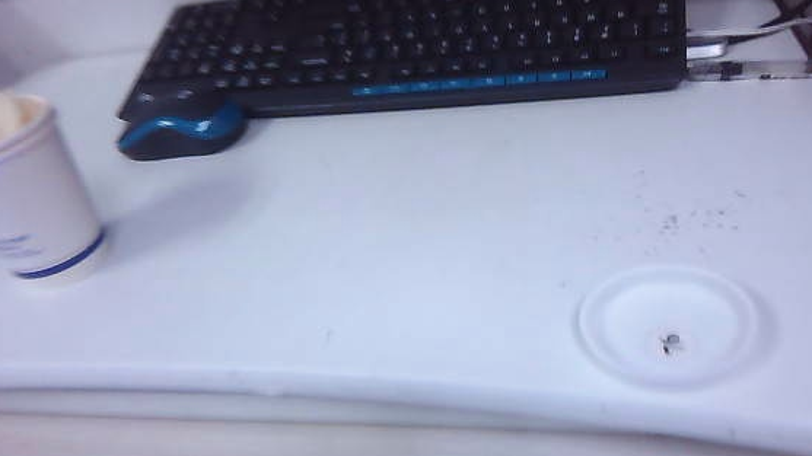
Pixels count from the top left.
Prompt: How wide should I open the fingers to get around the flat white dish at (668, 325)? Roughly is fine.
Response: ~8 cm

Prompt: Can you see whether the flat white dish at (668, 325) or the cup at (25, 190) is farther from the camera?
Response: The cup

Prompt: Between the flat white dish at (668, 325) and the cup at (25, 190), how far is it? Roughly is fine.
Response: ~32 cm

